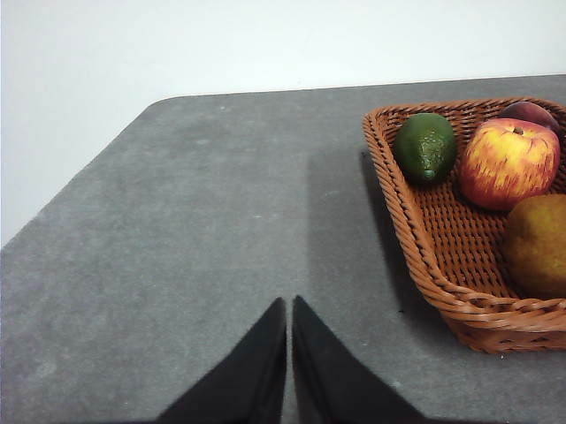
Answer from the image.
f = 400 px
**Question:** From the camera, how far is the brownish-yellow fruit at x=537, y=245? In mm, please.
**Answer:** Around 237 millimetres

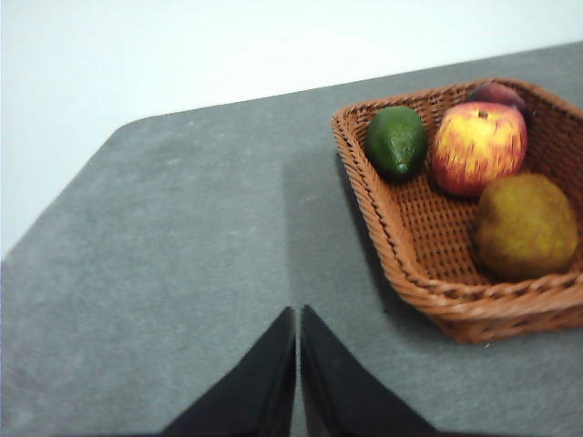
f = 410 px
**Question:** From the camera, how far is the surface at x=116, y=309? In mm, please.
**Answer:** Around 312 millimetres

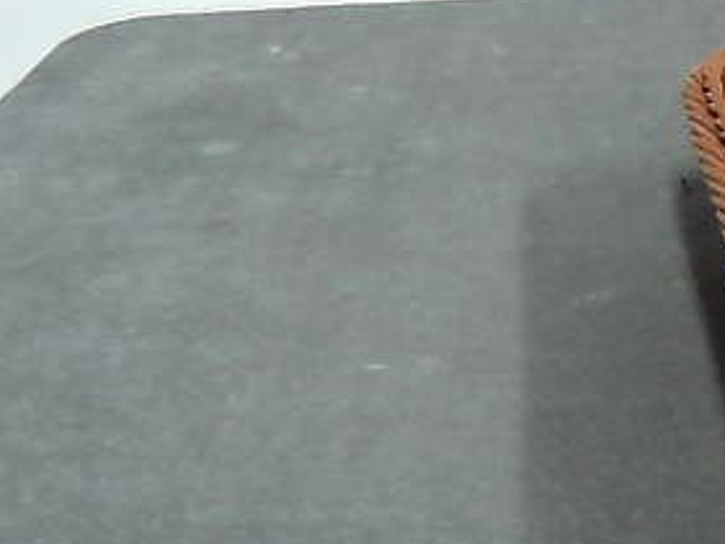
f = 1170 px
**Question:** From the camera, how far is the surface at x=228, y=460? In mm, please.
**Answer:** Around 342 millimetres

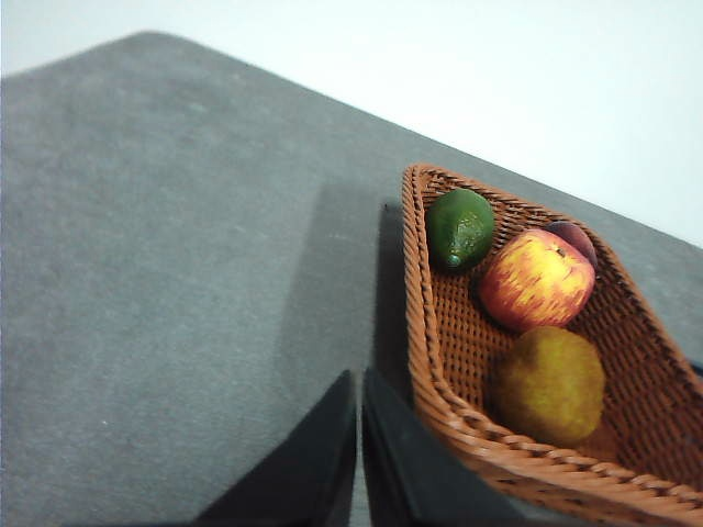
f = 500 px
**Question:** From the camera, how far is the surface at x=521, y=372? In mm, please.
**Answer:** Around 273 millimetres

